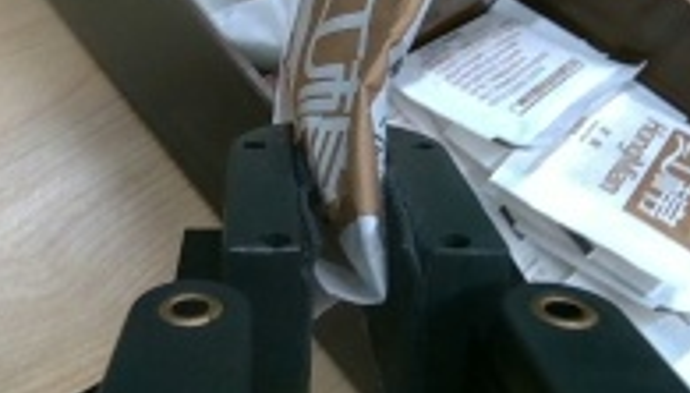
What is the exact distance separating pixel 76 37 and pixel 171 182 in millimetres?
52

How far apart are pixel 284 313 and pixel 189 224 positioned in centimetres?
12.7

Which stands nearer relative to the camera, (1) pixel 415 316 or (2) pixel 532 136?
(1) pixel 415 316

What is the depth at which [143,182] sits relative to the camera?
20.1cm

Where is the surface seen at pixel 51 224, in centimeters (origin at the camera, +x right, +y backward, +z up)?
(-7.5, -18.8, -0.7)

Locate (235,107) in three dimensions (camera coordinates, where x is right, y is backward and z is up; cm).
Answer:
(-2.4, -16.2, 1.9)

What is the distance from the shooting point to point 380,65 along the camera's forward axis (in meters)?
0.088

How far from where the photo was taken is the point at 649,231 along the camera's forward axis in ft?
0.633

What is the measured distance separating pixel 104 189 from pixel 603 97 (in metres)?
0.140

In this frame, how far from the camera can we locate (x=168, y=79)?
0.591 feet

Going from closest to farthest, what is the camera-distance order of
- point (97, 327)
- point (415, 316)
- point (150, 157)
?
point (415, 316), point (97, 327), point (150, 157)

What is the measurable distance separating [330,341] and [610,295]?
7.0 centimetres

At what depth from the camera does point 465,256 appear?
0.079 meters

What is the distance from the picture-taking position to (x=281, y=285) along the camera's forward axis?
79 millimetres

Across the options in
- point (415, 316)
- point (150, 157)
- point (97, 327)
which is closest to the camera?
point (415, 316)

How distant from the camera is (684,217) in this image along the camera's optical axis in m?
0.199

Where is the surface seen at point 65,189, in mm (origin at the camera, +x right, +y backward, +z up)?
(-73, -193, 2)

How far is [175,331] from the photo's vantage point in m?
0.068

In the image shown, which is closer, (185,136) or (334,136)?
(334,136)

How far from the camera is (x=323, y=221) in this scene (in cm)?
9.2

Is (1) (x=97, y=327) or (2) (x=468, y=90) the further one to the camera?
(2) (x=468, y=90)

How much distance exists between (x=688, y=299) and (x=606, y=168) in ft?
0.119

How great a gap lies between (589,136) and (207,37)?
11.0cm
